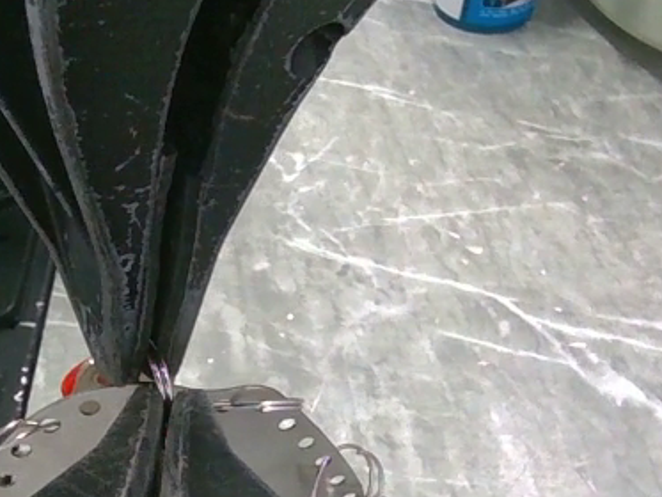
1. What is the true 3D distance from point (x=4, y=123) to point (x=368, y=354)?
9.7 in
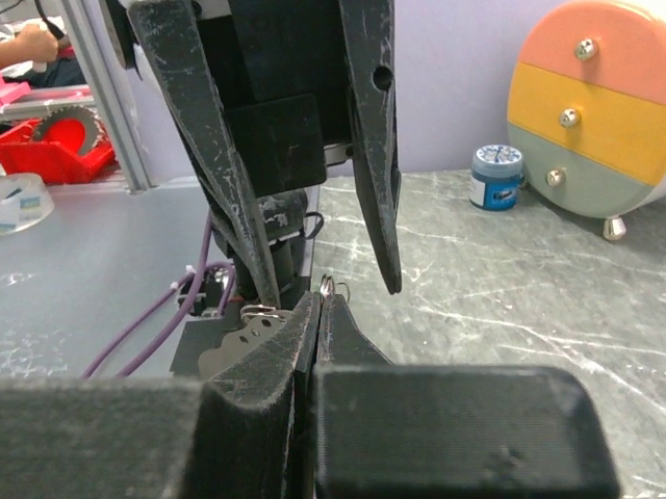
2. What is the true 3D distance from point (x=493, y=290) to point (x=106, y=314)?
16.8 in
